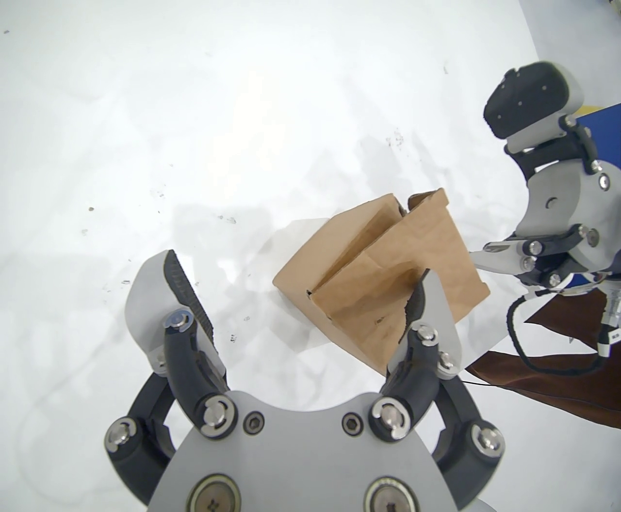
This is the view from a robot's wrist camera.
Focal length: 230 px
Operator: Distance from pixel (x=273, y=318) to pixel (x=132, y=94), in m?
Robot: About 0.194 meters.
Operator: Pixel (x=240, y=331) is how far from pixel (x=519, y=471), in m?
Robot: About 2.894 meters.
Operator: Give the depth of pixel (x=208, y=236) relative to the camera. (in m)
Robot: About 0.173 meters.
Operator: Depth estimate for pixel (x=519, y=471), please. (in m)
Robot: About 1.654 meters.
Operator: So how far is pixel (x=208, y=236) from pixel (x=277, y=65), in m?
Robot: About 0.157 meters.
Operator: From the camera, how far is pixel (x=277, y=65), in m?
Robot: About 0.191 meters.
Operator: What distance separates pixel (x=273, y=318) from the camera, in m?
Robot: About 0.193 meters.
